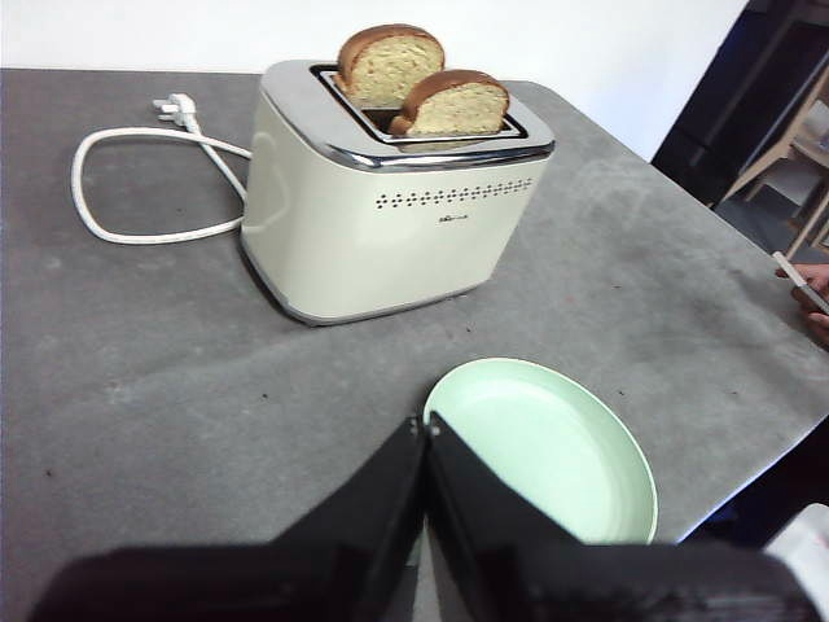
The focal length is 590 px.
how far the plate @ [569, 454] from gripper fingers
I estimate 40.1 cm.
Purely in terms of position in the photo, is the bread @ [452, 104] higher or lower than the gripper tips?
The bread @ [452, 104] is higher in the photo.
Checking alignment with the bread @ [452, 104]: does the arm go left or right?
Pretty sure it's right.
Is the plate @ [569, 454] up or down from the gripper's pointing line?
Move down.
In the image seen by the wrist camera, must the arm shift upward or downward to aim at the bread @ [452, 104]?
Up in the wrist-cam view.
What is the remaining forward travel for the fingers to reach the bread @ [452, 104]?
Looks like 35.8 cm.
